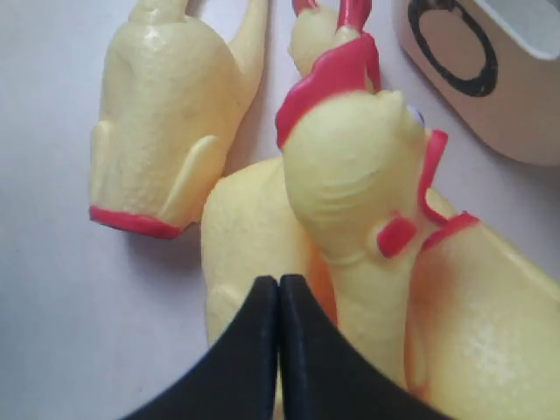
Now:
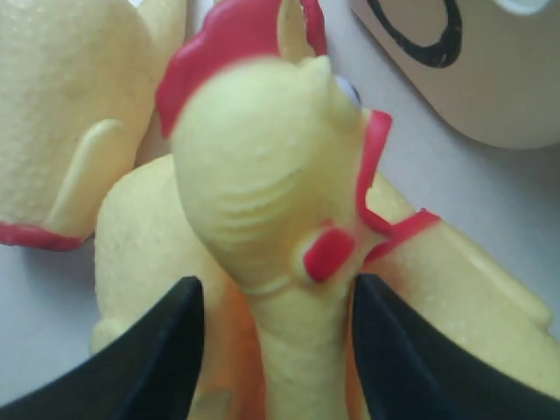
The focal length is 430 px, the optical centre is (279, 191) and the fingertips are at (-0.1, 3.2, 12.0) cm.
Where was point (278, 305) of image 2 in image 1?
[355, 274]
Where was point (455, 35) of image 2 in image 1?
[492, 72]
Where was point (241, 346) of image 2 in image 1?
[323, 308]
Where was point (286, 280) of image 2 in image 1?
[362, 255]
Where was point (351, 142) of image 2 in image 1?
[416, 152]
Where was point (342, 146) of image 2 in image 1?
[409, 155]
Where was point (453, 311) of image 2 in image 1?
[490, 292]
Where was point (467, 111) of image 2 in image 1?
[501, 132]
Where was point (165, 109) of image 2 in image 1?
[282, 126]
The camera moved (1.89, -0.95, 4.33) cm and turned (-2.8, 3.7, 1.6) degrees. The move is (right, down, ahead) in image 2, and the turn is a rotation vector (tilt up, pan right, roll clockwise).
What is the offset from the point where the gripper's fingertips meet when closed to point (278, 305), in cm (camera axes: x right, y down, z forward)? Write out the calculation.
Match in image 1: (355, 274)
Lens distortion: small
Corrected for the turn = (355, 274) rotated by (2.8, -3.7, -1.6) degrees = (328, 250)
Parallax in y = 250 − 305 = -55 px
Pixels from centre = 250 − 191 = 59 px
Depth = (focal length × move down − pixels from centre × move ahead) / parallax = (430 × (-0.95) − 59 × 4.33) / (-55) = (-408.5 − 255.47) / (-55) = -663.97 / (-55) = 12.1 cm
Right of the camera = (x − centre x) × depth / focal length = (278 − 279) × 12.1 / 430 = 0.0 cm
Down from the camera = (y − centre y) × depth / focal length = (305 − 191) × 12.1 / 430 = 3.2 cm
Offset = (right, down, depth) − fingertips = (0.0, 3.2, 12.1) − (-0.1, 3.2, 12.0) = (0.1, 0.0, 0.1) cm
Would closing now pinch that exact spot? yes
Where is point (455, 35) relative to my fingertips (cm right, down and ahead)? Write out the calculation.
Match in image 1: (492, 72)
Lens distortion: small, but the point shifts too little to triangulate reliably
Depth by eye ≈ 16.1 cm
Right of the camera = (x − centre x) × depth / focal length = (455 − 279) × 16.1 / 430 = 6.6 cm
Down from the camera = (y − centre y) × depth / focal length = (35 − 191) × 16.1 / 430 = -5.8 cm
Offset = (right, down, depth) − fingertips = (6.6, -5.8, 16.1) − (-0.1, 3.2, 12.0) = (6.7, -9.0, 4.1) cm
Would closing now pinch that exact spot? no
